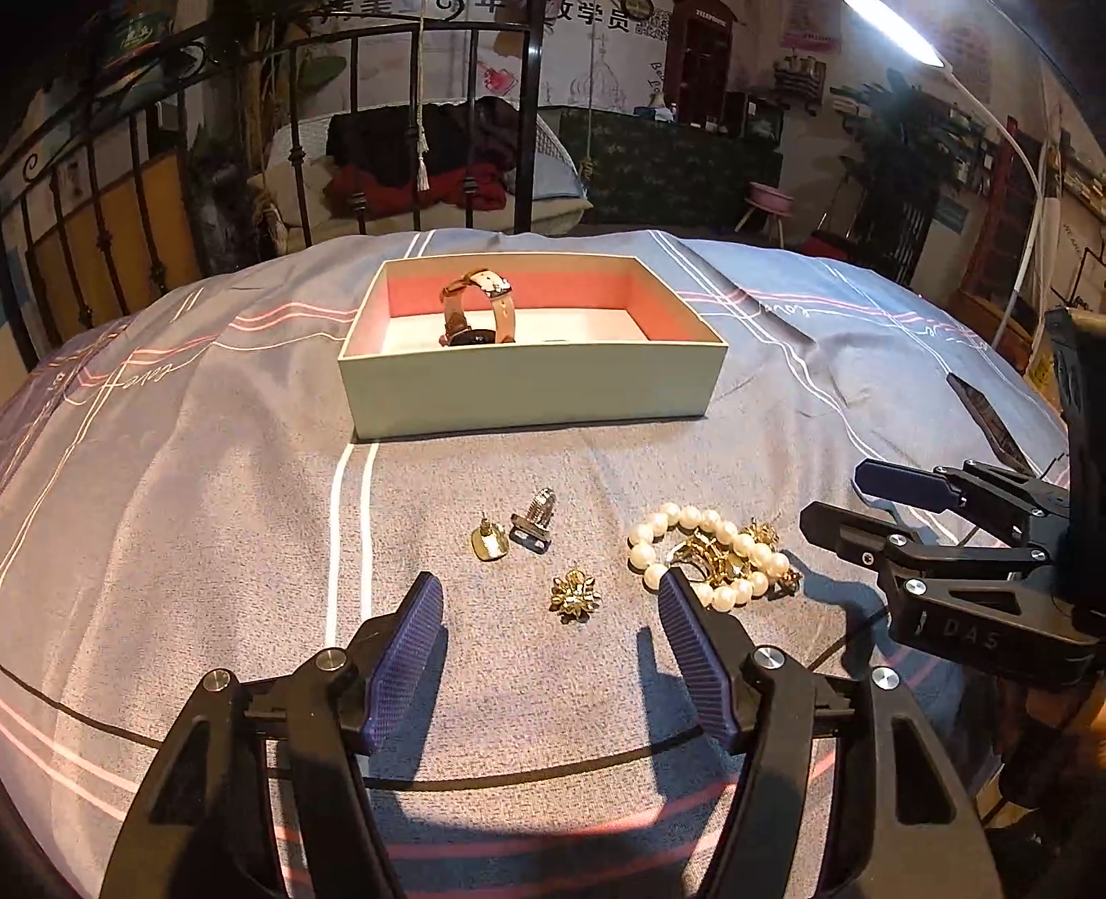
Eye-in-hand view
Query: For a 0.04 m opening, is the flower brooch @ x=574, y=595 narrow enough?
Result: Yep.
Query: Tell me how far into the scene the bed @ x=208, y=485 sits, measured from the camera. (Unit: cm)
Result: 16.3 cm.
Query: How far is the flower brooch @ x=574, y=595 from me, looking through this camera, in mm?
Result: 146 mm.
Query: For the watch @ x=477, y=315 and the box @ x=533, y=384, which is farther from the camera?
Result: The watch.
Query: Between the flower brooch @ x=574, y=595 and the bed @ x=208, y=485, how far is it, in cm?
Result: 18.7 cm.
